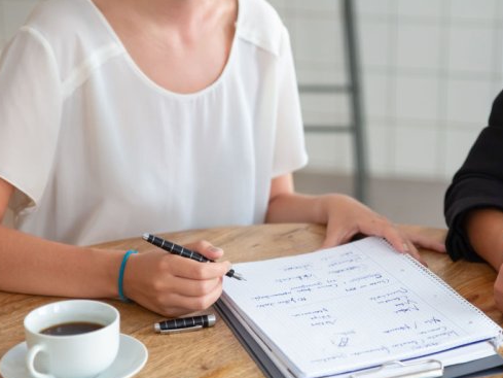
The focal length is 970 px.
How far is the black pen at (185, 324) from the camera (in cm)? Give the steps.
Edges: (153, 328), (216, 320)
Physical size across the line of sight ≈ 8.3 cm
Size in the image = sqrt((216 - 153)^2 + (328 - 320)^2) = 64 px
Depth = focal length * physical size / size in the image = 970 * 8.3 / 64 = 125.8 cm
